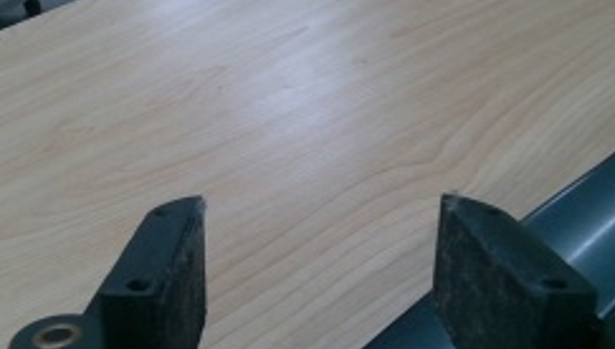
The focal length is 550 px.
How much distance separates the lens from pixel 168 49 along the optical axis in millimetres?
405

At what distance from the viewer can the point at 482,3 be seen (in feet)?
1.36

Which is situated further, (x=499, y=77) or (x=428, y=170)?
(x=499, y=77)

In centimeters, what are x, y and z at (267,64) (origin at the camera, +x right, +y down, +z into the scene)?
(-2.9, -7.5, 38.0)

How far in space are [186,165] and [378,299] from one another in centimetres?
13.8

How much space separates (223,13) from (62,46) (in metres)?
0.13

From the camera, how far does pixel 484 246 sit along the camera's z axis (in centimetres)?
8.5

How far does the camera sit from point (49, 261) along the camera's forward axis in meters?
0.27

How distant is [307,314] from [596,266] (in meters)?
0.13

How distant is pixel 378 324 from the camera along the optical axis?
233 mm

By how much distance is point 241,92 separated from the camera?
14.19 inches

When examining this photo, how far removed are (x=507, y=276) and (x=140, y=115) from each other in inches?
12.21

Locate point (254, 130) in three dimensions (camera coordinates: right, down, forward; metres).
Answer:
(-0.033, -0.026, 0.331)

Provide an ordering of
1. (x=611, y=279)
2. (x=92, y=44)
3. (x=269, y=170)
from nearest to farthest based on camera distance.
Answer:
(x=611, y=279), (x=269, y=170), (x=92, y=44)

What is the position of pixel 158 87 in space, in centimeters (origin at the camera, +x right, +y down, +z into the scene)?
(-10.2, -5.9, 37.3)

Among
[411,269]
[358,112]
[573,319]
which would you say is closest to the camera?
[573,319]

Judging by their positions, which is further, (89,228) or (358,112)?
(358,112)

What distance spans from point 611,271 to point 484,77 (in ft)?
0.75

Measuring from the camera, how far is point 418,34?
39.2cm

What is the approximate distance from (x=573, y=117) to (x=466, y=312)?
0.26 meters

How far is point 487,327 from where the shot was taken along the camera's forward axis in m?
0.08

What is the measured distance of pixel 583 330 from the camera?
7.1cm

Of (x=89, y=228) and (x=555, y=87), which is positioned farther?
(x=555, y=87)
